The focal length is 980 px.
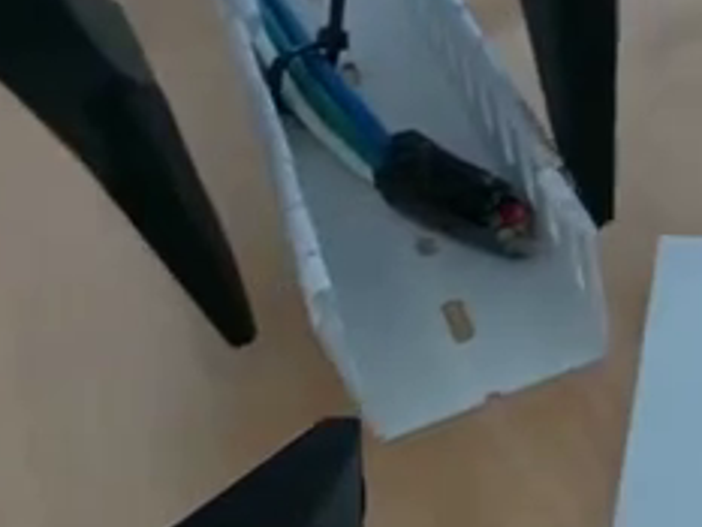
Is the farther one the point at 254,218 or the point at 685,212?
the point at 254,218

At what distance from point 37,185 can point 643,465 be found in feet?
0.657

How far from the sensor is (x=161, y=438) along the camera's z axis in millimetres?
227

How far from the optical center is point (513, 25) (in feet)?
0.981

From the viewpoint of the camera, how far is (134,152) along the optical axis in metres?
0.178

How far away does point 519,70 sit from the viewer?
0.284 metres

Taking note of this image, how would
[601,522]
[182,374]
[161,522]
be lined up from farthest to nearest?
1. [182,374]
2. [161,522]
3. [601,522]

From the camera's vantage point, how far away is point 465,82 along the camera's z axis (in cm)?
26.6

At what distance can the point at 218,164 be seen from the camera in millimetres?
286

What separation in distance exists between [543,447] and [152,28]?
0.702ft

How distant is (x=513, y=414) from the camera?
206 millimetres

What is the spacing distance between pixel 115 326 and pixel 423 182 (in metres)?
0.087

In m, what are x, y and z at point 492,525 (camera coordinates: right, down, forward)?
(0.028, 0.051, 0.189)

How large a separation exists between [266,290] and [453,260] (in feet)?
0.156

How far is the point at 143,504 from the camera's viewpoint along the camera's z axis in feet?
0.708

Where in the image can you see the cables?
(347, 100)

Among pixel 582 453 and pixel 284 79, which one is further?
pixel 284 79

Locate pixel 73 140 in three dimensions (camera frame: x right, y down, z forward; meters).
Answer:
(-0.048, -0.021, 0.177)
